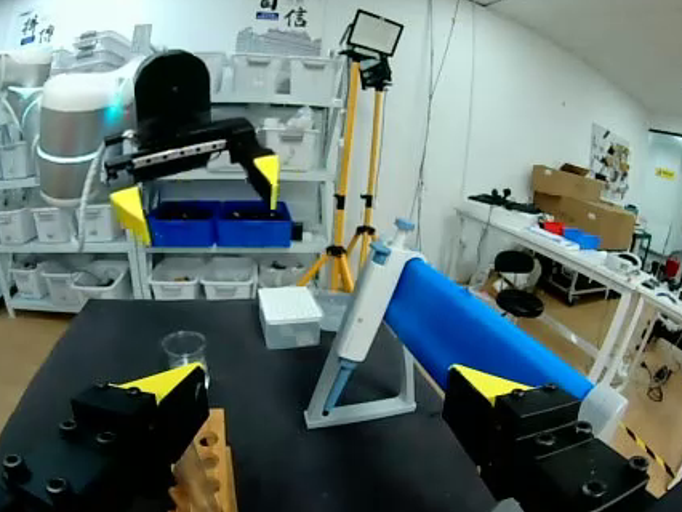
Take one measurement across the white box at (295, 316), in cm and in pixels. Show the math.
Actual size ≈ 10.9 cm
Endpoints: (260, 319), (320, 315)
Apparent size = sqrt((320 - 260)^2 + (319 - 315)^2) = 60 px
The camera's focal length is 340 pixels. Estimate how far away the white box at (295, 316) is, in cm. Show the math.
Distance from the camera = focal length * actual size / apparent size = 340 * 10.9 / 60 = 61.8 cm
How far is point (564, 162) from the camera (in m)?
2.956
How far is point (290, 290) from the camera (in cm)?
68.3
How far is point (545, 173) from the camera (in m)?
2.592
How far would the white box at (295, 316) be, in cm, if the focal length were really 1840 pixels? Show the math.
Distance from the camera = focal length * actual size / apparent size = 1840 * 10.9 / 60 = 334.3 cm
